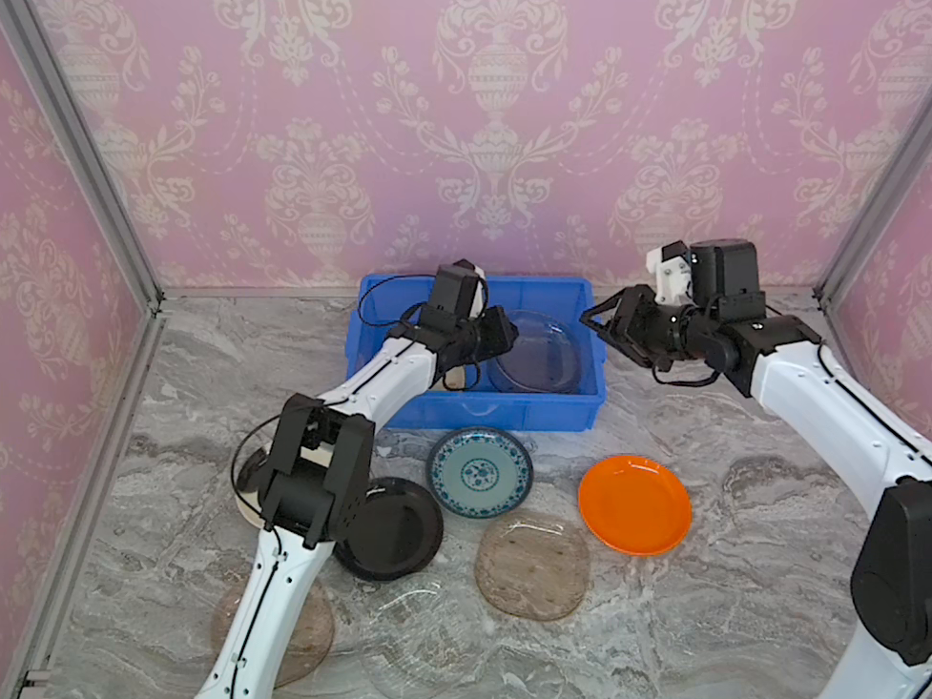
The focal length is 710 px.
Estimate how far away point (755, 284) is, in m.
0.71
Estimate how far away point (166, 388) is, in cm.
111.2
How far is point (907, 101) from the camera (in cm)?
99.0
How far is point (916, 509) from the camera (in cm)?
47.2
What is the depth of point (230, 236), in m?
1.19
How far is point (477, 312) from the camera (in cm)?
95.1
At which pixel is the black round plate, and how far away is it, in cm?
(378, 527), 93.7 cm
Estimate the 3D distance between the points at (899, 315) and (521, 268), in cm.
59.5
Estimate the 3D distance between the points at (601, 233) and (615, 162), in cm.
14.2
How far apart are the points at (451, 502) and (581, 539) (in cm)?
18.0
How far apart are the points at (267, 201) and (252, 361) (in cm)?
25.9
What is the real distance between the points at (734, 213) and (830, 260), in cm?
22.3
